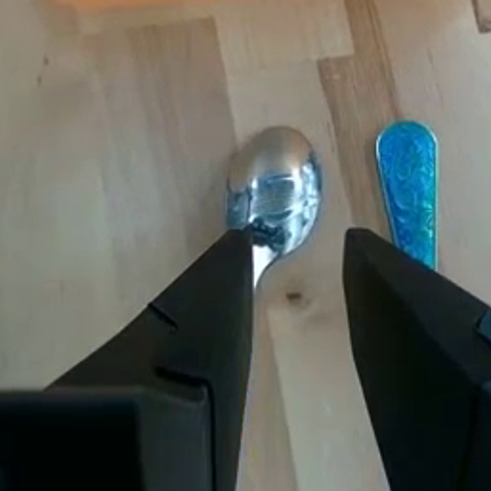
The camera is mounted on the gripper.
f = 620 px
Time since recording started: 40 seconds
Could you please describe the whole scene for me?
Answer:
Two black gripper fingers reach in over a light wooden surface, with a shiny silver spoon bowl just beyond the left one. To the right is a glossy blue, patterned piece that looks like a utensil handle, partly hidden by the gripper. A blurry orange patch shows at the top edge.
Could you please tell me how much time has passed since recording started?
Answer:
40 seconds
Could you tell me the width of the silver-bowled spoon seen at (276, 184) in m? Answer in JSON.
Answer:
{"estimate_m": 0.03}
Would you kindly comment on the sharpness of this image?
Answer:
The image is a little soft and lacks fine detail.
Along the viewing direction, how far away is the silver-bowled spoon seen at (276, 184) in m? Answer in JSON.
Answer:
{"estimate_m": 0.19}
